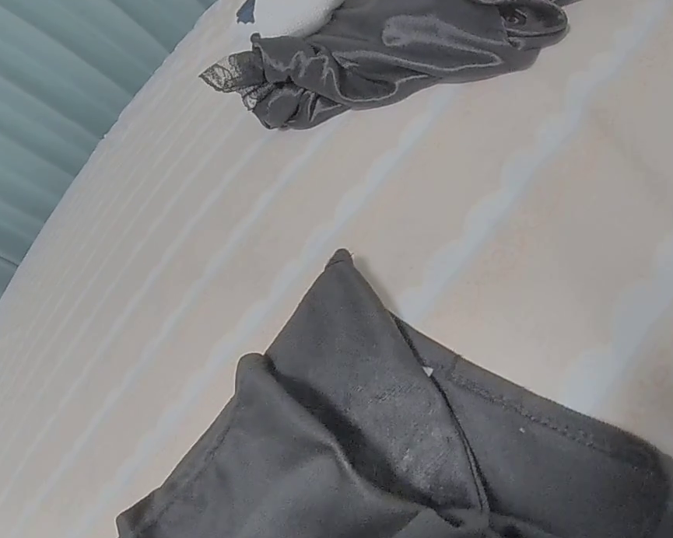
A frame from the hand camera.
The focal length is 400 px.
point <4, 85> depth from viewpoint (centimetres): 108.3
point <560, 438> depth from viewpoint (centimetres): 11.4
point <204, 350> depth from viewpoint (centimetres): 24.3
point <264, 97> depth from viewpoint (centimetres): 33.9
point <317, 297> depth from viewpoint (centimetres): 19.5
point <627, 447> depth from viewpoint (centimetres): 9.7
